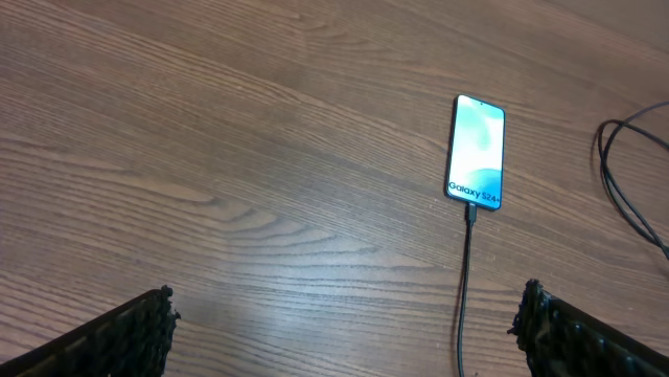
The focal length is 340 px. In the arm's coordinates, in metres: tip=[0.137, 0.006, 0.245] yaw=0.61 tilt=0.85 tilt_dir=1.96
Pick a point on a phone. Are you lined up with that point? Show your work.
Phone: pixel (479, 118)
Spot straight below the gripper: (267, 314)
Gap right in the picture ≈ 0.265 m
Gap up in the picture ≈ 0.255 m
Picture right, in the arm's axes = (cos(yaw), sin(yaw)) = (cos(0.61), sin(0.61)) = (0.820, 0.573)
Picture up, in the arm's axes = (-sin(yaw), cos(yaw)) = (-0.573, 0.820)
Move = gap right · picture right + gap up · picture up = 0.265 · (0.820, 0.573) + 0.255 · (-0.573, 0.820) = (0.071, 0.361) m
Target = tip + move = (0.137, 0.006) + (0.071, 0.361) = (0.208, 0.367) m
Length of the move = √(0.071² + 0.361²) = 0.368 m
Lined up (within 0.02 m)? 0.368 ≥ 0.02, so no
